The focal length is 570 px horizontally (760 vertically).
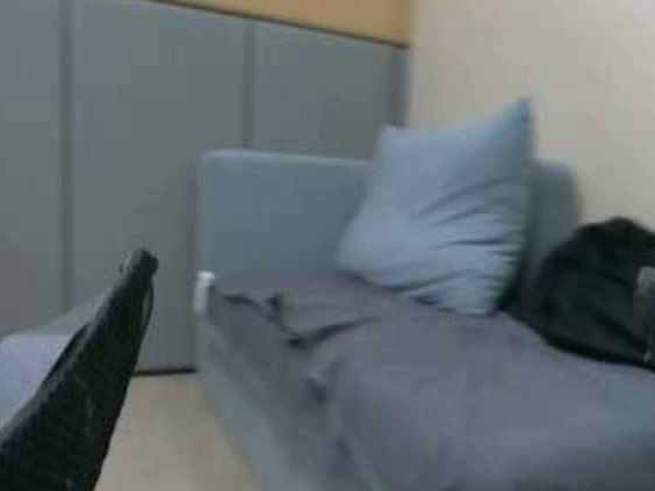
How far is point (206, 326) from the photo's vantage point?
1.334 m

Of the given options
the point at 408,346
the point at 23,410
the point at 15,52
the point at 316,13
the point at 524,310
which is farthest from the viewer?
the point at 316,13

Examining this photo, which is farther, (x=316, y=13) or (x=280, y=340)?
(x=316, y=13)

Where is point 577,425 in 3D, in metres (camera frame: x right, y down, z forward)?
(0.287, 0.155, 0.626)

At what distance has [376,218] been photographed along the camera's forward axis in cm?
147.3

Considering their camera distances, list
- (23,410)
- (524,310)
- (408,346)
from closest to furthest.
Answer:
(23,410)
(408,346)
(524,310)

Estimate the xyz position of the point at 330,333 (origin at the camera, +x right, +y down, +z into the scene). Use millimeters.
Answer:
(6, 110, 936)

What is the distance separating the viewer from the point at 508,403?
0.675 m

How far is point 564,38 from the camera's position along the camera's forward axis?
1.344 metres

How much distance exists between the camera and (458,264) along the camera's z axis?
4.023 feet

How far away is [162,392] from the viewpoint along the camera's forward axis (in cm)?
170.9

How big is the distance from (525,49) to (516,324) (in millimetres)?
625

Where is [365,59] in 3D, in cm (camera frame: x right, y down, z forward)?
(13.8, -49.4, 206.2)

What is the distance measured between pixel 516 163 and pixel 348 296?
1.402 feet

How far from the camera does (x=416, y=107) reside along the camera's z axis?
1.906 m

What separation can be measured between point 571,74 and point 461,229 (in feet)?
1.296

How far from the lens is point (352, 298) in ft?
4.042

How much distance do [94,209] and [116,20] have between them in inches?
16.70

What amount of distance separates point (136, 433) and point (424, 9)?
1.299m

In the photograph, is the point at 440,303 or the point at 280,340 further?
the point at 440,303

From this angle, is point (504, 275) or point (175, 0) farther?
point (175, 0)

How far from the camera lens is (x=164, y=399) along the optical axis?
1.644m

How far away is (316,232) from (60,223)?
755 millimetres
